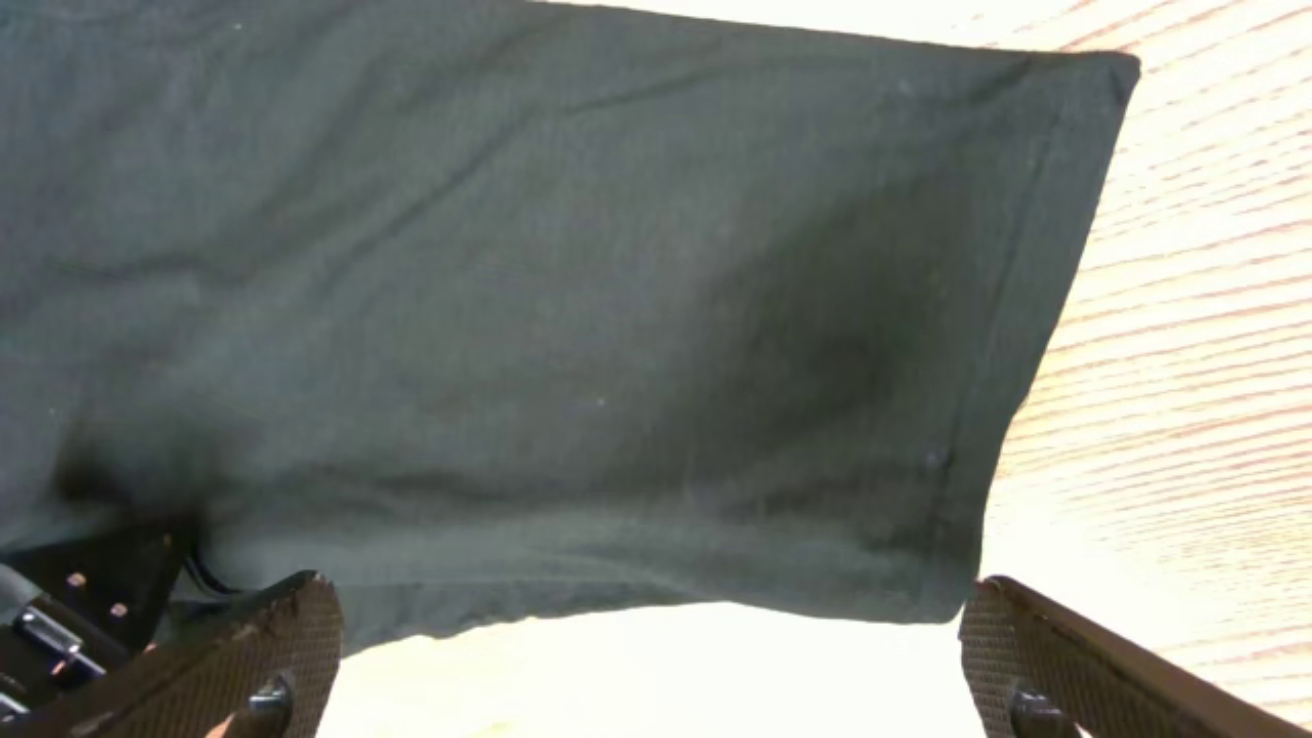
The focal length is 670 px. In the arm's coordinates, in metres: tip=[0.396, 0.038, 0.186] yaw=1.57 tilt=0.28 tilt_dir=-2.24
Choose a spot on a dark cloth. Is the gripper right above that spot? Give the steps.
Dark cloth: pixel (525, 298)
Spot straight below the gripper: (754, 334)
Error right in the image ≈ -0.103 m
Error up in the image ≈ 0.011 m
Image right, in the arm's axes = (cos(yaw), sin(yaw)) = (cos(1.57), sin(1.57)) = (0.001, 1.000)
Image up, in the arm's axes = (-sin(yaw), cos(yaw)) = (-1.000, 0.001)
Move = error right · image right + error up · image up = -0.103 · (0.001, 1.000) + 0.011 · (-1.000, 0.001) = (-0.011, -0.103) m
Target = tip + move = (0.396, 0.038) + (-0.011, -0.103) = (0.385, -0.065) m
Length of the move = √((-0.011)² + (-0.103)²) = 0.104 m
Lined up (within 0.02 m)? 0.104 ≥ 0.02, so no
